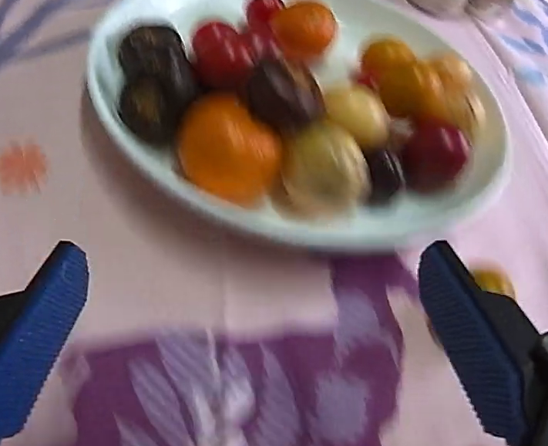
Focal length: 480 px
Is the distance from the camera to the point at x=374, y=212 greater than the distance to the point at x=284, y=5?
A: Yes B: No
B: No
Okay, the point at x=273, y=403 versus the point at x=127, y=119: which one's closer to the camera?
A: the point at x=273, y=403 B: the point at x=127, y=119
A: the point at x=273, y=403
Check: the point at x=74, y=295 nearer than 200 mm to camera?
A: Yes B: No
A: Yes
